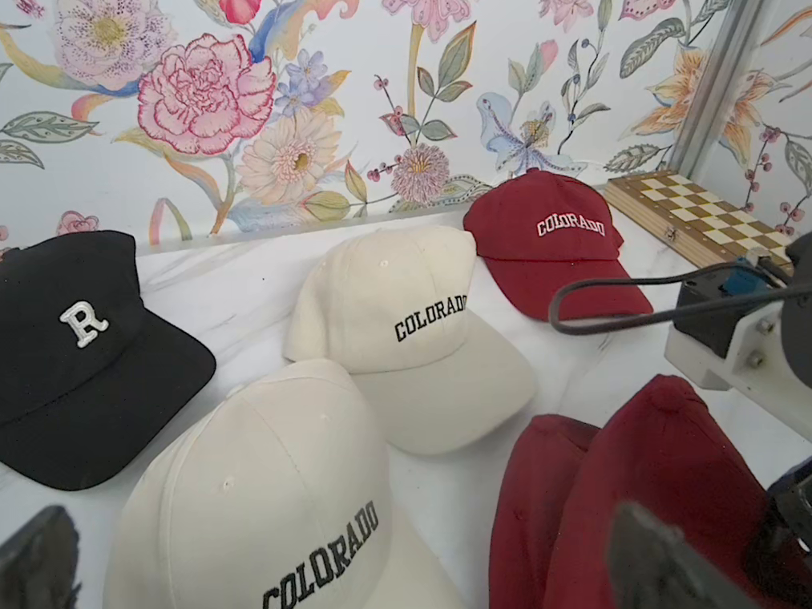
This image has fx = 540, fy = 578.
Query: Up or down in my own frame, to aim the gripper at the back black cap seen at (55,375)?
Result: Down
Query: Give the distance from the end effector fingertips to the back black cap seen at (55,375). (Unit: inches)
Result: 16.1 inches
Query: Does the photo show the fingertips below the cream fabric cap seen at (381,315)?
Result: Yes
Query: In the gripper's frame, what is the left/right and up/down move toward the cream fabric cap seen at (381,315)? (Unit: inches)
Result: Right: 1.3 inches, down: 7.4 inches
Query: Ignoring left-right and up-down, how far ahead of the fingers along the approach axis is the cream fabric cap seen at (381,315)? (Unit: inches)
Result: 13.0 inches
